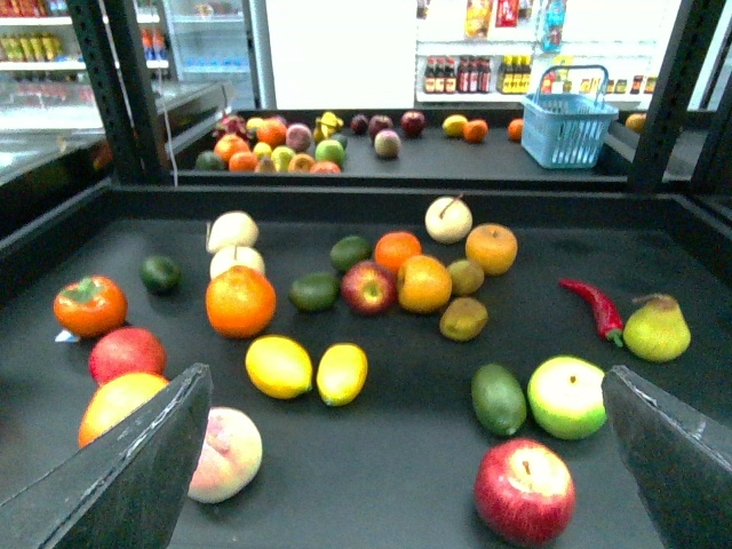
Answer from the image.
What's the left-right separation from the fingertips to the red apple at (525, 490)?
Right by 11.9 cm.
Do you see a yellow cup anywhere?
No.
